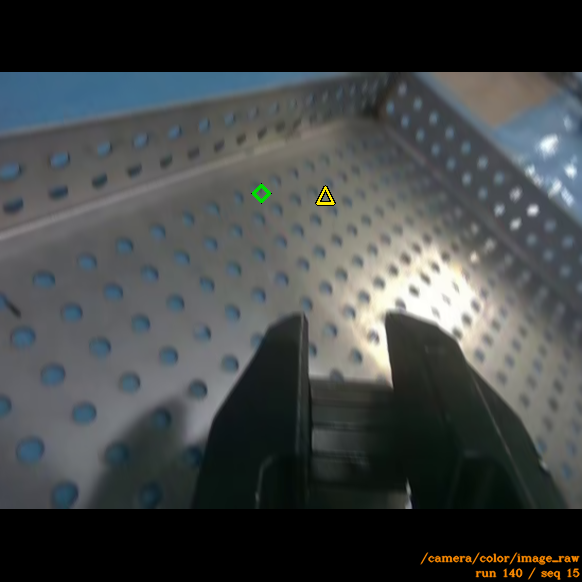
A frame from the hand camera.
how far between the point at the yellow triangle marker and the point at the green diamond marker Roughly 3.8 cm.
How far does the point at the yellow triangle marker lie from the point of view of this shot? The point at the yellow triangle marker sits about 21.4 cm away.
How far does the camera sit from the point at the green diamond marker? 19.4 cm.
